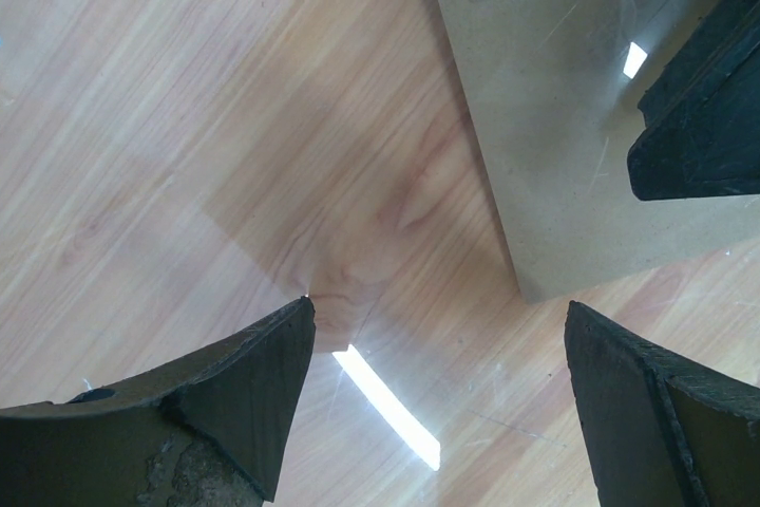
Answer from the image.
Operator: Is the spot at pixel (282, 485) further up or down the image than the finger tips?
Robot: Down.
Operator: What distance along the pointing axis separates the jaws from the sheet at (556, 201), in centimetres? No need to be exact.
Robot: 4 centimetres.
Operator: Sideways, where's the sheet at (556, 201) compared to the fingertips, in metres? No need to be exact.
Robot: 0.04 metres right.
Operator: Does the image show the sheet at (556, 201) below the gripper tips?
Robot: No.
